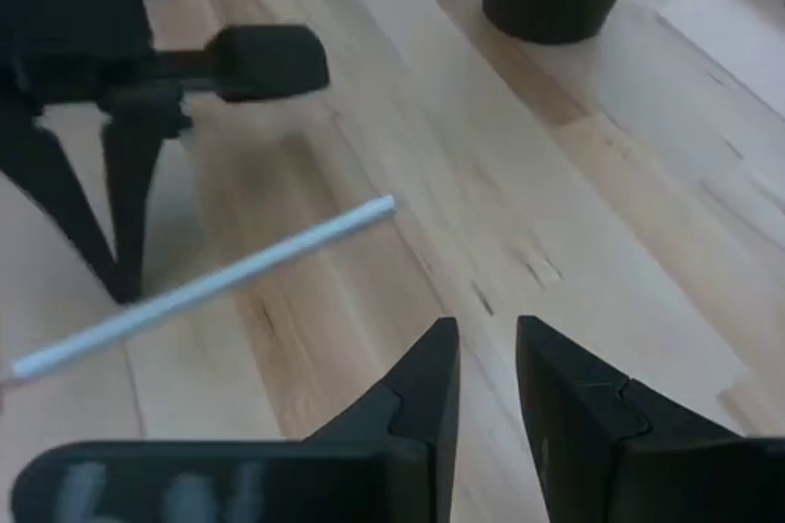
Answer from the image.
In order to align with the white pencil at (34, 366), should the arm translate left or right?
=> I'd say left.
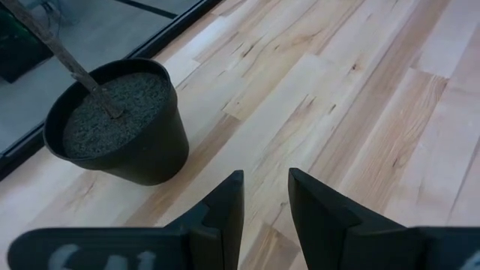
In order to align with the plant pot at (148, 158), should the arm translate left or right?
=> I'd say left.
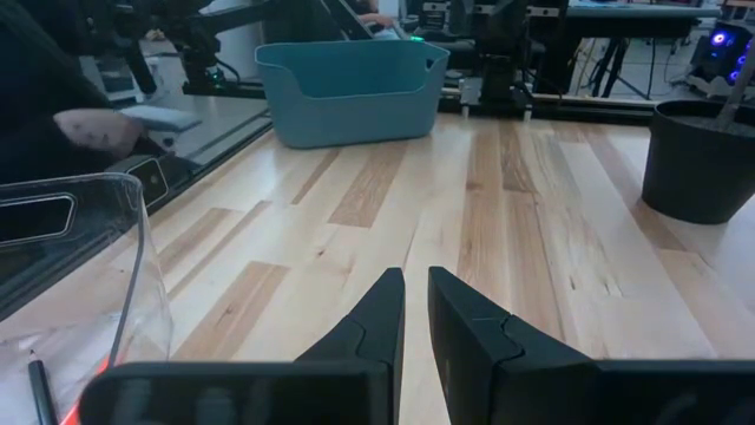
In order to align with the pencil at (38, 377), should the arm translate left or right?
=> I'd say left.
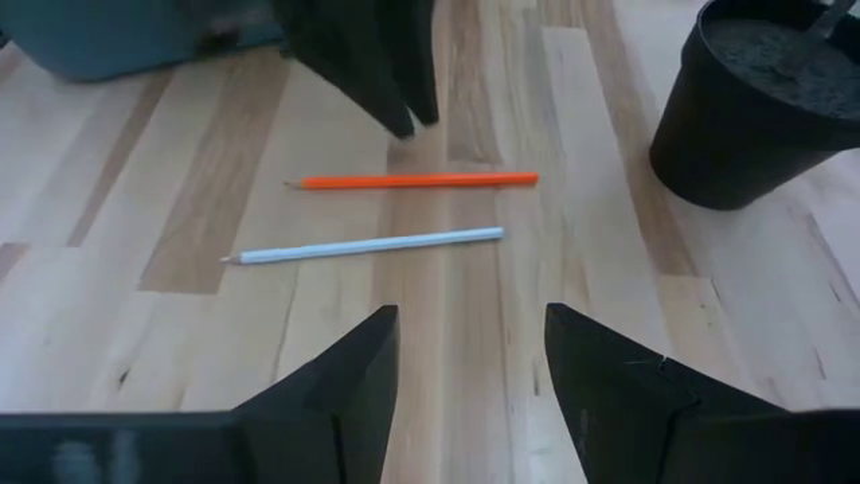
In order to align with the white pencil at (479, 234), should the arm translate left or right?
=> I'd say right.
